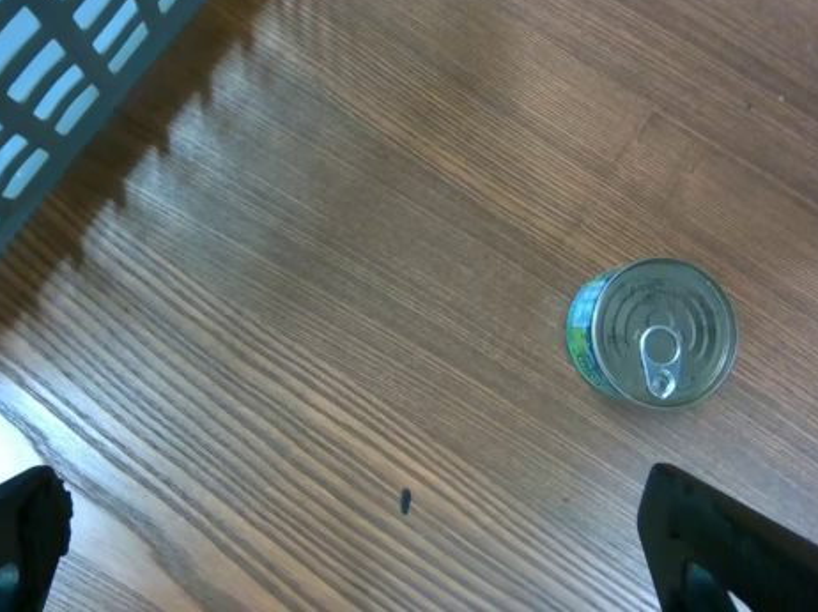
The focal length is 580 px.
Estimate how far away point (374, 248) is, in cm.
31.0
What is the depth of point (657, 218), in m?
0.319
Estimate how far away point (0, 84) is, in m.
0.194
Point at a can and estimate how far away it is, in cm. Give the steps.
Pixel: (650, 321)
Endpoints: (567, 333), (737, 333)
Span in pixels = 737 - 567 = 170 px
True span ≈ 8.0 cm
Distance = focal length · true span / span in pixels = 580 · 8.0 / 170 = 27.3 cm
